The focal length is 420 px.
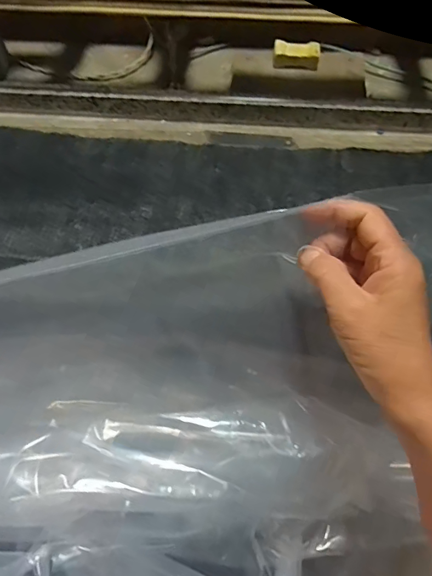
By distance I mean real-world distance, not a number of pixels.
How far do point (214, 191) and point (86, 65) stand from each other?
9.73 inches

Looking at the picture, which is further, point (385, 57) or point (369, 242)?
point (385, 57)

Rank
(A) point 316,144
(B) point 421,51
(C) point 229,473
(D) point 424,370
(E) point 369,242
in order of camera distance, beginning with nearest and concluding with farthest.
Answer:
(D) point 424,370 → (E) point 369,242 → (C) point 229,473 → (A) point 316,144 → (B) point 421,51

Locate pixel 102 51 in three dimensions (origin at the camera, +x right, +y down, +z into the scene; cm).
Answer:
(-13.8, -28.9, 50.7)

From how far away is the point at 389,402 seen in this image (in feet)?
0.828

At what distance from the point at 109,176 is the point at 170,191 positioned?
0.068 m

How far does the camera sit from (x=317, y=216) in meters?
0.288

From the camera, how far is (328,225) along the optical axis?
0.295 meters

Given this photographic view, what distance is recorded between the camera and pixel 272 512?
39.1 centimetres

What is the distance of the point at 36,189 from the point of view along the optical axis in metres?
0.419

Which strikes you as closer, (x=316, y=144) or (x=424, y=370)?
(x=424, y=370)

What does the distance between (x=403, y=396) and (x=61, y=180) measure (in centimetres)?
36.6

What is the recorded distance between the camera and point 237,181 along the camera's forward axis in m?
0.420

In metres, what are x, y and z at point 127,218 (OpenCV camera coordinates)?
(-0.087, -0.068, 0.407)

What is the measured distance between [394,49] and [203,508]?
54.1 centimetres

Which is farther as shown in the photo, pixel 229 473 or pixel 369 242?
pixel 229 473

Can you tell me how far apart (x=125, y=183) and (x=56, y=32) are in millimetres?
294

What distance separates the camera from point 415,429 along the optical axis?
0.807ft

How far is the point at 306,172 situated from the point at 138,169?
6.73 inches

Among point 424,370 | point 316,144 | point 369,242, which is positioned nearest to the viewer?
point 424,370

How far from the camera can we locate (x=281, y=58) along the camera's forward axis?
1.493 ft

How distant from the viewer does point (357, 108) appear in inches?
16.82

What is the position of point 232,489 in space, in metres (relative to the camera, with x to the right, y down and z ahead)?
(0.016, 0.188, 0.389)
